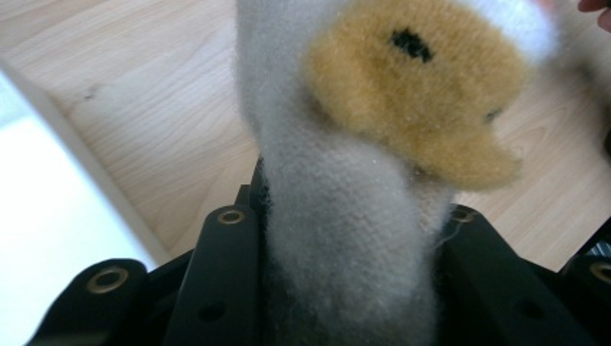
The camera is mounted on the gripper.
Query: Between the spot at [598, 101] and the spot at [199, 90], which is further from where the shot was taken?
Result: the spot at [598, 101]
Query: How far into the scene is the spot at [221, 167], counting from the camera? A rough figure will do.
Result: 237 mm
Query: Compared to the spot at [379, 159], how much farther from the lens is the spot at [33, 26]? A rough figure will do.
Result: 159 mm
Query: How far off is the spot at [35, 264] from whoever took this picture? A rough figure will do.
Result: 198 mm
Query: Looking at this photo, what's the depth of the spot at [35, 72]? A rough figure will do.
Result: 214 mm
